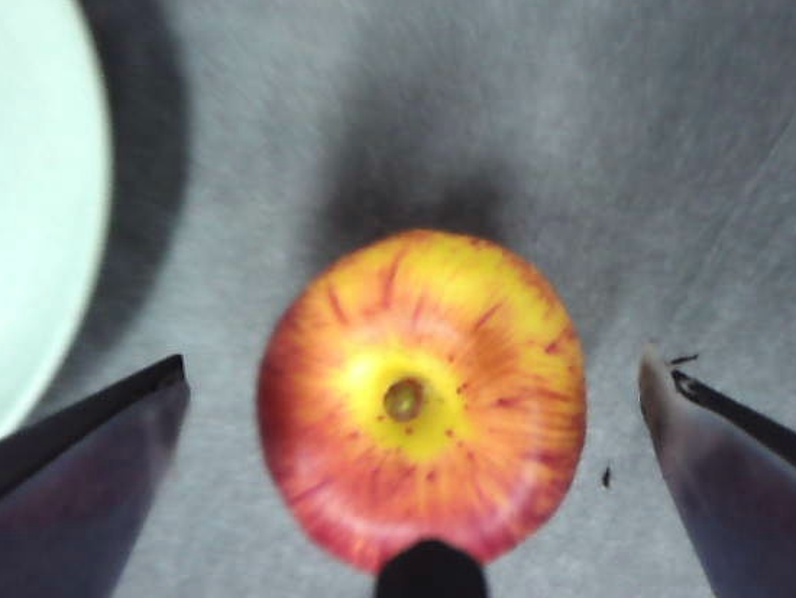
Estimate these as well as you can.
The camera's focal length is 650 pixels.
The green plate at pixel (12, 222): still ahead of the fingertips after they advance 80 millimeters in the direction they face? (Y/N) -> N
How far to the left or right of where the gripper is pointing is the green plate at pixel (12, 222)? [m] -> The side offset from the fingertips to the green plate at pixel (12, 222) works out to 0.112 meters left.
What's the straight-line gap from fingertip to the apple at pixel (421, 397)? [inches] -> The apple at pixel (421, 397) sits 0.4 inches from the gripper's fingertips.
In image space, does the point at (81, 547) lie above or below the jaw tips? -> In the image, the point at (81, 547) is below the jaw tips.
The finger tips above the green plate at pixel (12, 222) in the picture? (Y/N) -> N.
